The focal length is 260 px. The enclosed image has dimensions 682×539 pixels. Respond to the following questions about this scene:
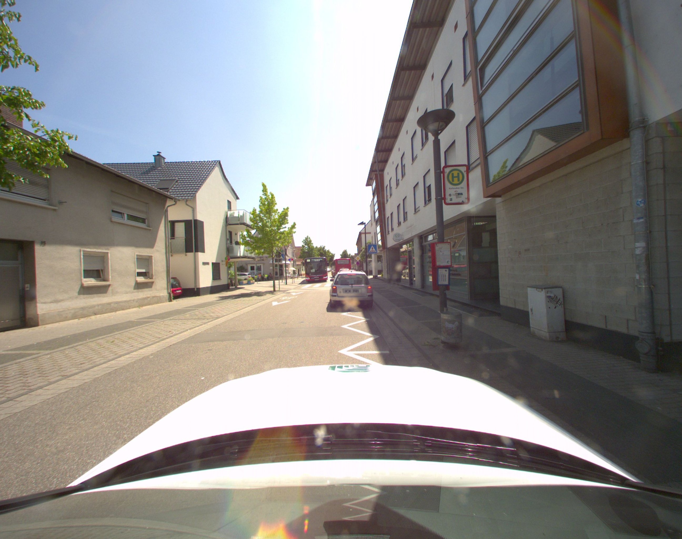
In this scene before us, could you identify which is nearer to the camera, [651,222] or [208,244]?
[651,222]

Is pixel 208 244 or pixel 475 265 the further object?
pixel 208 244

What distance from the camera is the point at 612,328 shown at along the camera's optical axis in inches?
153

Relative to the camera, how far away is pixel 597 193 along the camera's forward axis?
4.03m

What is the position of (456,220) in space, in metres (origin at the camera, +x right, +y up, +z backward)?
(4.41, 1.86, -10.11)

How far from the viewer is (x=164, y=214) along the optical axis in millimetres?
14711

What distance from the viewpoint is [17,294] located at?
808 centimetres

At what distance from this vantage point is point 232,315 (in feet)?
31.7

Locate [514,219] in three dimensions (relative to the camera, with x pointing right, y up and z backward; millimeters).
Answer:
(3949, 1111, -5975)

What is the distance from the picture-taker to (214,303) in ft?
45.1

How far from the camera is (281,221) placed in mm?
19677

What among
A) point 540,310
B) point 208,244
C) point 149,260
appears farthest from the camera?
point 208,244

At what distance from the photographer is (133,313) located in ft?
35.5

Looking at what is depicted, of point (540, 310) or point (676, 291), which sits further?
point (540, 310)

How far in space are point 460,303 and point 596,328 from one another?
5.13 metres

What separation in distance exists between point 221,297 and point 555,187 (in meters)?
17.4

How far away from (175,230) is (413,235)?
53.8ft

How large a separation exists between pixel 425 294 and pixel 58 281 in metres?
14.6

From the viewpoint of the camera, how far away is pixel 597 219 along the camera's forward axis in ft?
13.3

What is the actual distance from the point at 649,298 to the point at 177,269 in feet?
70.4

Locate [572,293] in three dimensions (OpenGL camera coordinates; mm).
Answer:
(4047, -456, -4560)

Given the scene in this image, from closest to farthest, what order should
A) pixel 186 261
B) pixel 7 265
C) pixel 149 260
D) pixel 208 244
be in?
pixel 7 265 → pixel 149 260 → pixel 186 261 → pixel 208 244

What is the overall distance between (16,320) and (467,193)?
13.4m
